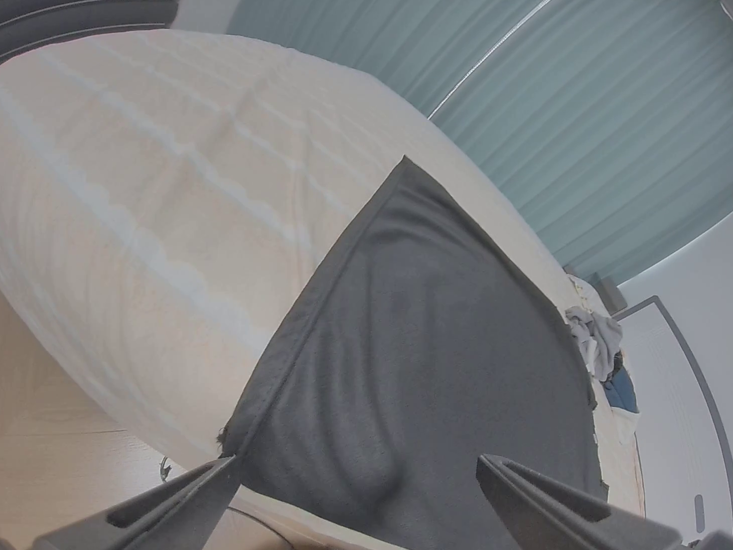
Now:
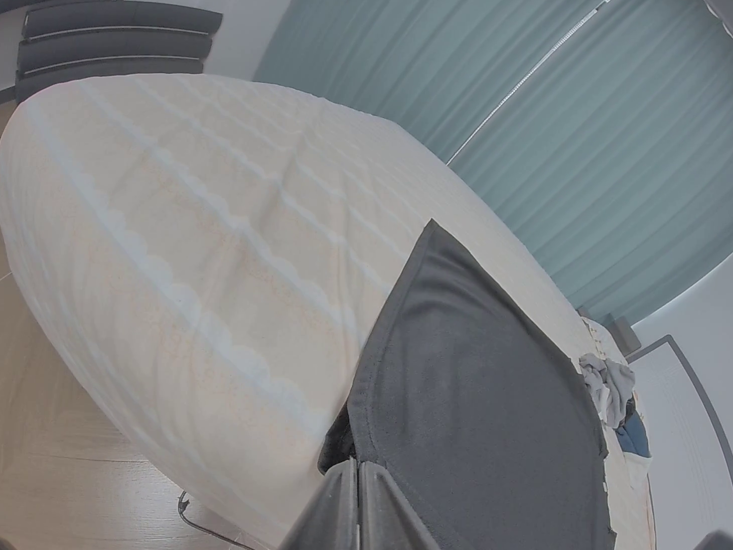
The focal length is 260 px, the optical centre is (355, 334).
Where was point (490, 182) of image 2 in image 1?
[472, 137]
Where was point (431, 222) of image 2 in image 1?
[405, 159]
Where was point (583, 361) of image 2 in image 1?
[570, 312]
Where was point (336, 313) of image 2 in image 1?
[288, 232]
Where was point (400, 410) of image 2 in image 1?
[361, 331]
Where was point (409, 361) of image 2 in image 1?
[373, 282]
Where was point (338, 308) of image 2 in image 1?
[291, 227]
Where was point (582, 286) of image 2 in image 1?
[567, 243]
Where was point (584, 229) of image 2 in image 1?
[569, 186]
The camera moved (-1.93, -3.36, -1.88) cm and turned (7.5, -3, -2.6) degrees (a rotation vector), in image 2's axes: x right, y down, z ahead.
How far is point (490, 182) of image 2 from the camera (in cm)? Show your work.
Match in image 1: (472, 137)
Lens distortion: too large to triangulate
Estimated depth ≈ 136.2 cm
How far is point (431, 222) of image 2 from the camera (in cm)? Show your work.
Match in image 1: (405, 159)
Lens distortion: too large to triangulate
Estimated depth ≈ 39.3 cm
